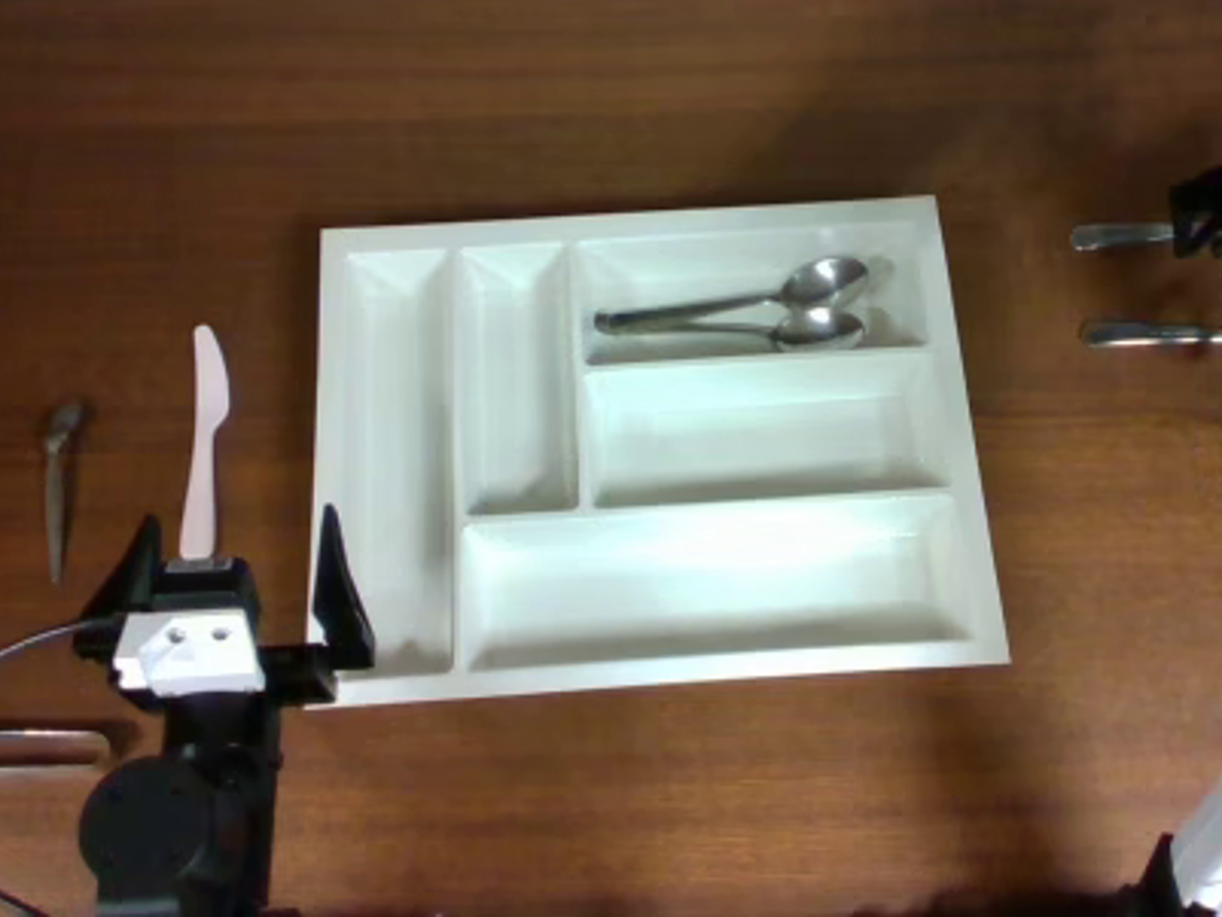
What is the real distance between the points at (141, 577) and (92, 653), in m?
0.057
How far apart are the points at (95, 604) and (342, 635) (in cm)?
12.6
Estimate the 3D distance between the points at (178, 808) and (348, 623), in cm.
14.3
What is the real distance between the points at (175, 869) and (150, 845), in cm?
1.6
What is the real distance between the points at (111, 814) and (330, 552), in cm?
17.8
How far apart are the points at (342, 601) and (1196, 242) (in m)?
0.621
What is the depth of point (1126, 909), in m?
0.720
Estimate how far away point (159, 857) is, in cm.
58.6
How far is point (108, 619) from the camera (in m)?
0.703
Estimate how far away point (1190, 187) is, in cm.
90.7
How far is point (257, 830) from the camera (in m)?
0.672
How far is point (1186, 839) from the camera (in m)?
0.701
